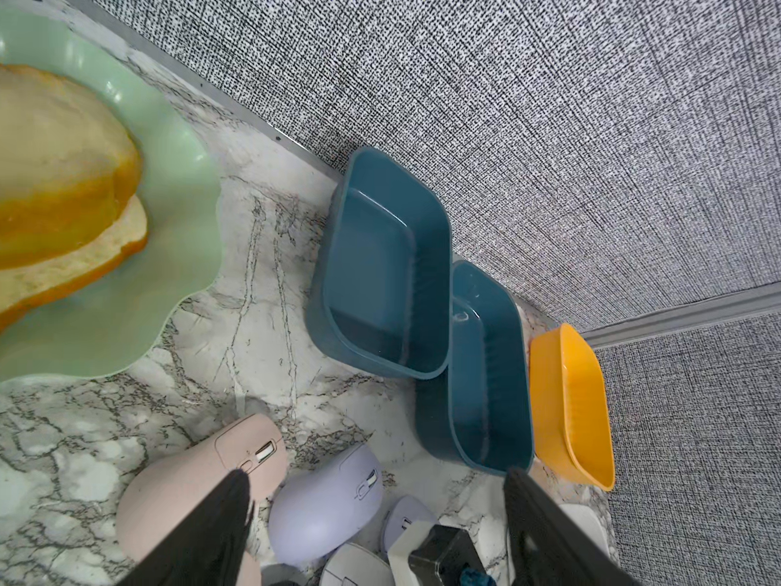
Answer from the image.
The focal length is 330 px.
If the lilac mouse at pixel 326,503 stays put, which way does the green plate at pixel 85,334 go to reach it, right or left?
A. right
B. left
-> A.
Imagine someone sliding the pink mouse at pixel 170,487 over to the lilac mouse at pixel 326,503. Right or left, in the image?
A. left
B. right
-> B.
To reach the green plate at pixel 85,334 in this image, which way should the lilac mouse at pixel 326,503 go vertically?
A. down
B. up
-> B.
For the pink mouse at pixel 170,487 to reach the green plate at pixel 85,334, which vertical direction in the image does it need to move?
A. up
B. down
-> A.
